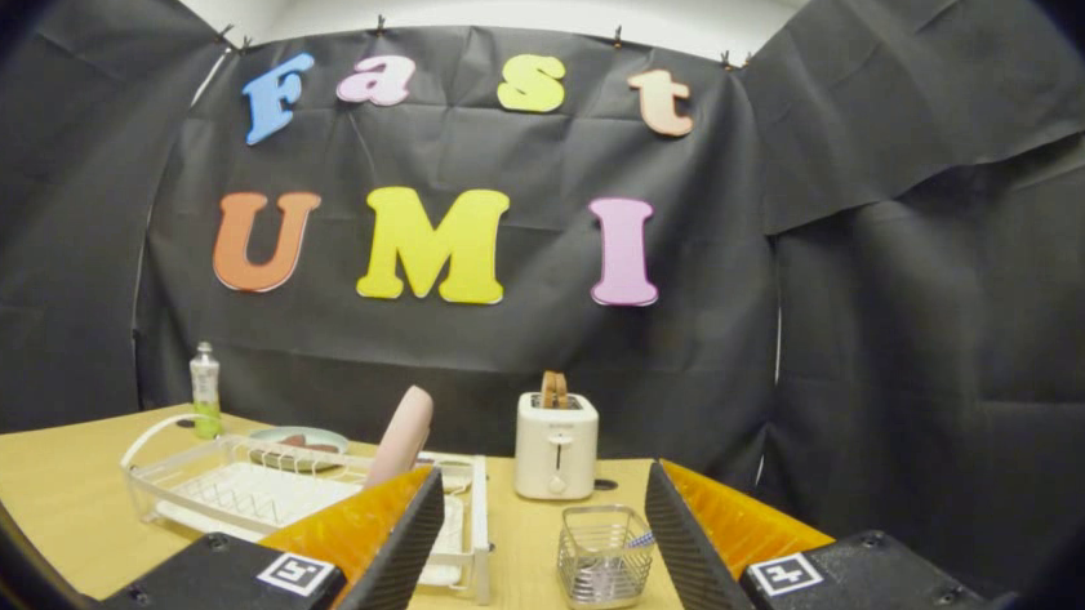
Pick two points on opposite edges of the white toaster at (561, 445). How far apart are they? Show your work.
True size ≈ 11.3 cm
Edges: (516, 444), (595, 447)
Apparent size = √((595 - 516)² + (447 - 444)²) = 79 px
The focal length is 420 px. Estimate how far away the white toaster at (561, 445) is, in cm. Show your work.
Distance from the camera = focal length × true size / apparent size = 420 × 11.3 / 79 = 60.1 cm
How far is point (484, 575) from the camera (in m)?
0.272
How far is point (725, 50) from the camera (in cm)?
110.6
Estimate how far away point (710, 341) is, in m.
0.973
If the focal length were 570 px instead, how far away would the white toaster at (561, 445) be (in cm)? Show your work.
Distance from the camera = focal length × true size / apparent size = 570 × 11.3 / 79 = 81.5 cm
